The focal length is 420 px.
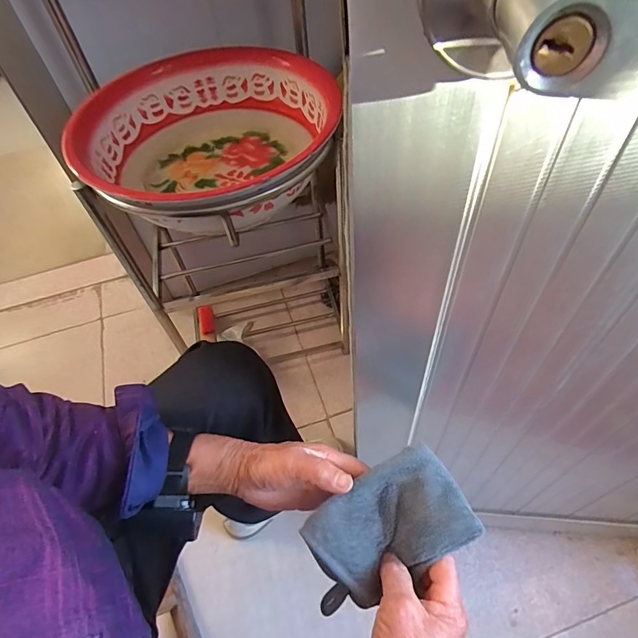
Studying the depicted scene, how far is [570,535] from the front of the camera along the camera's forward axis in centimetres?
79.0

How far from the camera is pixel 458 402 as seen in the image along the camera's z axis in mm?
415

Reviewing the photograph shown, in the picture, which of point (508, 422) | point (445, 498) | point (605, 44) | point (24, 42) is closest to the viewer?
point (605, 44)

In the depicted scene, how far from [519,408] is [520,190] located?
27.0 centimetres

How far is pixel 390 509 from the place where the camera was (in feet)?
1.30

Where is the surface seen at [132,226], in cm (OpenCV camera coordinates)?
(-39.7, -19.8, 90.7)

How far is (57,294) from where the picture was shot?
4.152 ft

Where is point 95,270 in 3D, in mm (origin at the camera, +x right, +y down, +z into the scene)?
(-677, -146, 1289)

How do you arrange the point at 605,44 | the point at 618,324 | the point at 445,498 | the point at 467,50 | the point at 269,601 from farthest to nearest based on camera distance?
1. the point at 269,601
2. the point at 445,498
3. the point at 618,324
4. the point at 467,50
5. the point at 605,44

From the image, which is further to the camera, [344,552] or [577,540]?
[577,540]

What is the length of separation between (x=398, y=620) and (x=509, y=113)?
351 millimetres

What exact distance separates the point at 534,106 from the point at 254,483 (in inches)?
15.06

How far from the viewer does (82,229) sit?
4.940 feet

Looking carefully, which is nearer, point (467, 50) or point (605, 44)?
point (605, 44)

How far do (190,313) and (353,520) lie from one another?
2.871ft

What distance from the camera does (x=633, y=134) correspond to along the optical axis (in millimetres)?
191

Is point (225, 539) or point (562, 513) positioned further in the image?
point (225, 539)

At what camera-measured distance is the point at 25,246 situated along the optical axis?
54.65 inches

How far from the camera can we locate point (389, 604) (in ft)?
1.10

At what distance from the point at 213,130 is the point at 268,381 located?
49.0 cm

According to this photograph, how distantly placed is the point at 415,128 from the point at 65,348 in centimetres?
126.4

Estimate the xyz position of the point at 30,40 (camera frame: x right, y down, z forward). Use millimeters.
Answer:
(-460, -443, 683)

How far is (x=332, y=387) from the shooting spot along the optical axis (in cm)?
103.3
